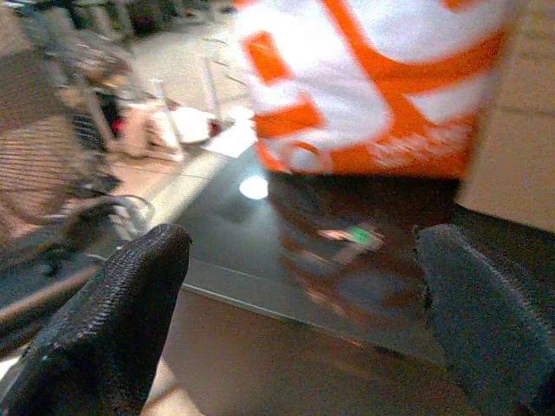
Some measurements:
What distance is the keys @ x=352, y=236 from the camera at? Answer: 39.2 cm.
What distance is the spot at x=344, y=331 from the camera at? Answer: 31.2 cm.
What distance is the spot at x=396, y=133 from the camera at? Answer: 39.3 cm.
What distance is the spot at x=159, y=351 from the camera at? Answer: 7.9 cm.
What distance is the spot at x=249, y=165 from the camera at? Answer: 52.3 cm.
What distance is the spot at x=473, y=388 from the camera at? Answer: 7.4 cm.
